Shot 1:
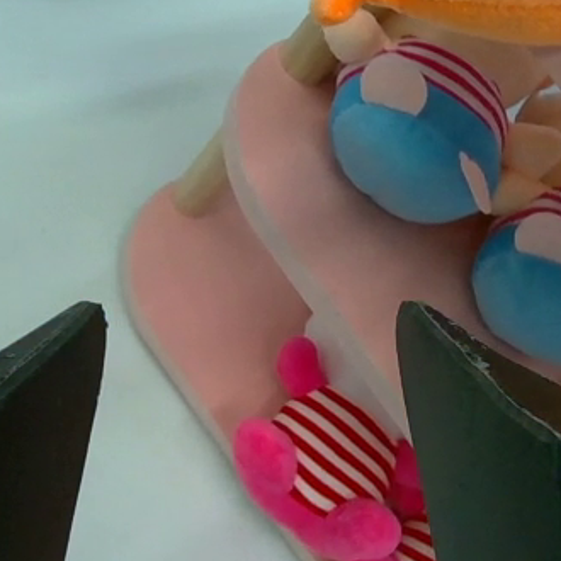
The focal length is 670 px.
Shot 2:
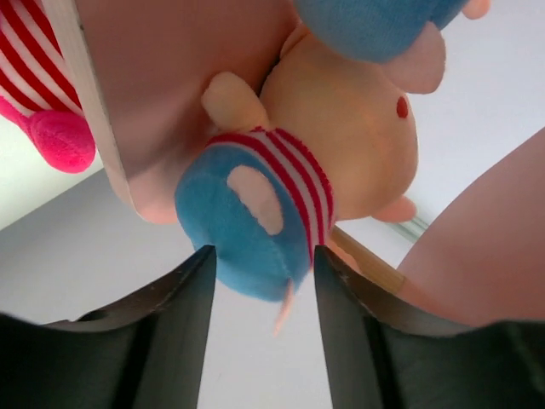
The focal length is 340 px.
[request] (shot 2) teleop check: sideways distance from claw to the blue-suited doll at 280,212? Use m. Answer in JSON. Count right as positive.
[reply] {"right_m": 0.007}
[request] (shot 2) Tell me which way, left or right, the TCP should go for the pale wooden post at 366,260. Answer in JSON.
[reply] {"estimate": "right"}
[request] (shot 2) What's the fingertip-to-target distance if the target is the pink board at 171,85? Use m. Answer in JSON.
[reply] {"estimate_m": 0.079}
